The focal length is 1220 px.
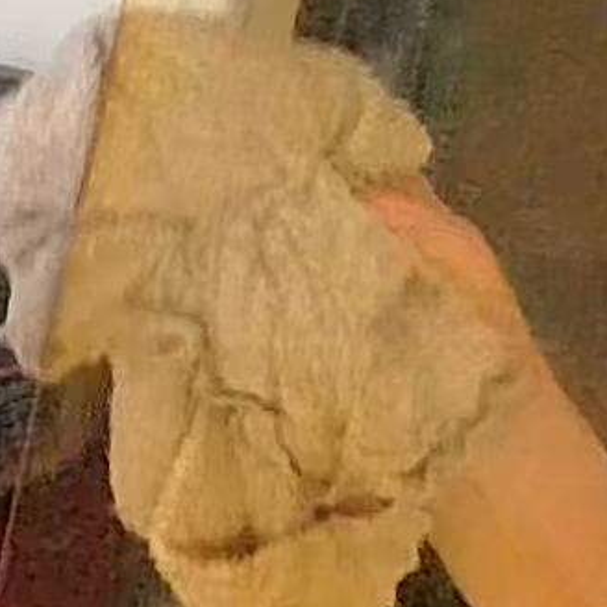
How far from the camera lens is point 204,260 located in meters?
0.324

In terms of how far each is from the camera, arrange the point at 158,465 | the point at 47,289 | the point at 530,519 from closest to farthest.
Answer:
the point at 47,289 → the point at 158,465 → the point at 530,519

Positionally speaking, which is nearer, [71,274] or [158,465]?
[71,274]

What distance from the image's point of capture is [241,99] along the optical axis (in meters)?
0.306

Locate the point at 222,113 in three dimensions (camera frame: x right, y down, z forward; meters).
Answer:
(-0.020, -0.048, 0.305)

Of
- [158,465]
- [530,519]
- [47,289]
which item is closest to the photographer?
[47,289]

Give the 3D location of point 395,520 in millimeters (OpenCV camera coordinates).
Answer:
(25, 59, 343)

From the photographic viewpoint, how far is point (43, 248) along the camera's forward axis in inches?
11.69

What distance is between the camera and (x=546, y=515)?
38.7 centimetres

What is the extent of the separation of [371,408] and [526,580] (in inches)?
3.71

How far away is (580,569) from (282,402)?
0.373ft

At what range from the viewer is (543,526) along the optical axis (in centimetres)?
38.7

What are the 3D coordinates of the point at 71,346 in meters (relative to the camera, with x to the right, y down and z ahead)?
(-0.059, 0.011, 0.309)

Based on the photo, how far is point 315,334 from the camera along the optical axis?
0.322 m

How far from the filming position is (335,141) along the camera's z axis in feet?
1.058

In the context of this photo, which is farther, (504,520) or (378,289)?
(504,520)

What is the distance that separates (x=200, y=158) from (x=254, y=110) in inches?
0.72

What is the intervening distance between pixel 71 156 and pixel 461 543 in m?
0.183

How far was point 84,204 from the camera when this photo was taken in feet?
0.979

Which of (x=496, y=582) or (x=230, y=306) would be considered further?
(x=496, y=582)

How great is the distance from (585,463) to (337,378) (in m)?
0.099

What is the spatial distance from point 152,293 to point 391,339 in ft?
0.211

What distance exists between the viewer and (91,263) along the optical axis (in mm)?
305
